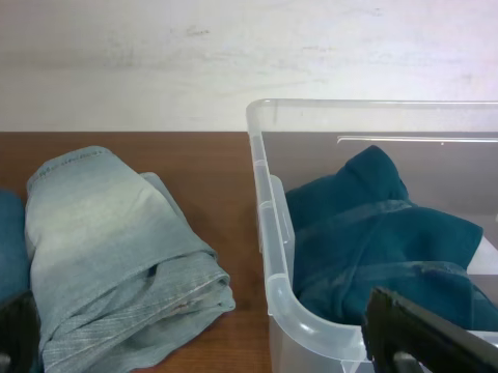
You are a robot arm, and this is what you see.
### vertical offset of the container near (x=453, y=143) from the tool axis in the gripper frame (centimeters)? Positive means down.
4.2

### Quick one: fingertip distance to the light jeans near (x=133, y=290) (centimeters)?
17.6

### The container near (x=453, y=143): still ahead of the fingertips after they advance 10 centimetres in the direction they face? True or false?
True.

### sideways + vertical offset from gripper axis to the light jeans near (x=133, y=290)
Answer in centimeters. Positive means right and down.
(-5.4, 11.2)

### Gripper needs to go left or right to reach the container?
right

